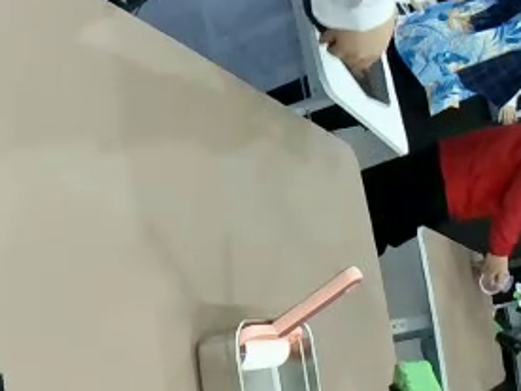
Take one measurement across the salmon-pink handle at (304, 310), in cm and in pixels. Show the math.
Actual size ≈ 11.0 cm
Endpoints: (274, 332), (360, 270)
Size in pixels = sqrt((360 - 274)^2 + (332 - 270)^2) = 106 px
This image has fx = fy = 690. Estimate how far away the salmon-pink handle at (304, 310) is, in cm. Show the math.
Distance = focal length * actual size / size in pixels = 690 * 11.0 / 106 = 71.6 cm
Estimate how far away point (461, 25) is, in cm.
205.9
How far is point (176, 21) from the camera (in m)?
2.543
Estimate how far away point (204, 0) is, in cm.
279.4
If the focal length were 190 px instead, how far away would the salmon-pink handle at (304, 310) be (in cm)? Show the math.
Distance = focal length * actual size / size in pixels = 190 * 11.0 / 106 = 19.7 cm
